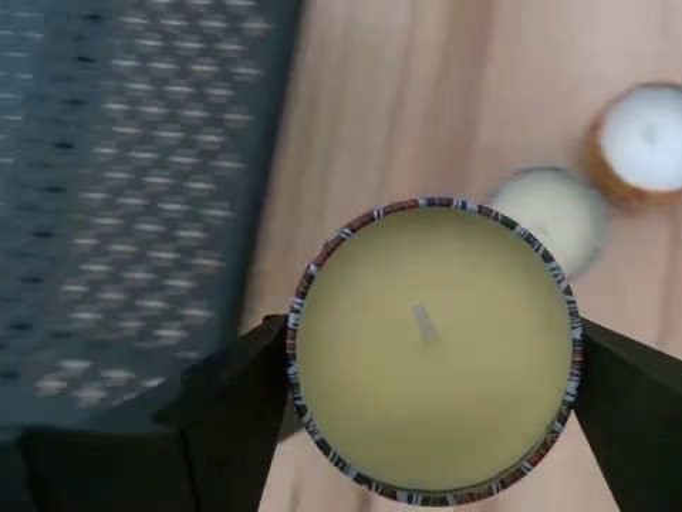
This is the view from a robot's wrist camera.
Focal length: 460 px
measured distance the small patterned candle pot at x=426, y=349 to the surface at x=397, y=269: 1.7 cm
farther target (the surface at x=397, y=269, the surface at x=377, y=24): the surface at x=377, y=24
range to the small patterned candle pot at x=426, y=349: 9.3 cm
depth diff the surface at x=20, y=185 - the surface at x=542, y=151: -8.1 cm
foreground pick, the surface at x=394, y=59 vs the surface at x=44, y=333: the surface at x=44, y=333
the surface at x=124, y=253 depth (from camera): 16.0 cm
